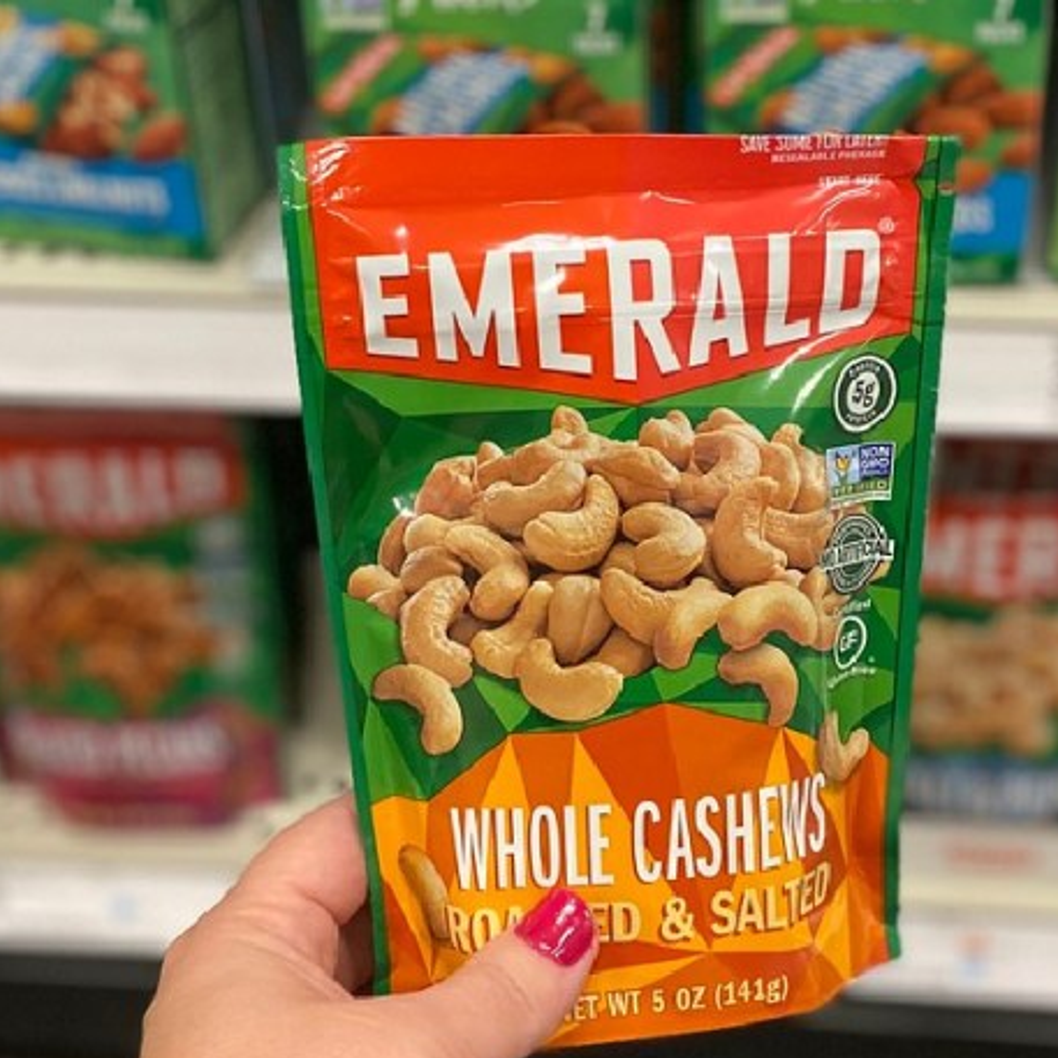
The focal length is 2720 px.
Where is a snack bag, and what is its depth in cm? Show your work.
Position in the image: (623, 542)
Edge pixels: (603, 135), (660, 1033)
Span in pixels = √((660 − 603)² + (1033 − 135)²) = 900 px
Real span ≈ 23.1 cm
Depth = focal length × real span ÷ span in pixels = 2720 × 23.1 ÷ 900 = 69.8 cm
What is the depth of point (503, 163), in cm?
67.8
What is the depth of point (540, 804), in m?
0.718
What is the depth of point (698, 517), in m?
0.699
